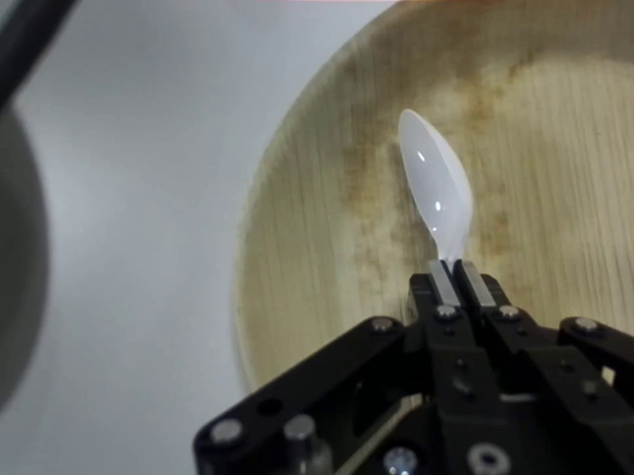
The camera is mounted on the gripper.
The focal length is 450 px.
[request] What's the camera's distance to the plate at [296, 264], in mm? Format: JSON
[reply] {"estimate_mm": 192}
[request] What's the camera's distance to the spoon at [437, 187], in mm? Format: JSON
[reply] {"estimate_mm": 172}
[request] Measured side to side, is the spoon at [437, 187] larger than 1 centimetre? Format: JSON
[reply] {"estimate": true}
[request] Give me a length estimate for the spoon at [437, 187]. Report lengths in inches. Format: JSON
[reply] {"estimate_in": 2.3}
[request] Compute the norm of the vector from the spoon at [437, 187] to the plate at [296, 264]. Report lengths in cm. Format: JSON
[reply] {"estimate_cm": 6.7}
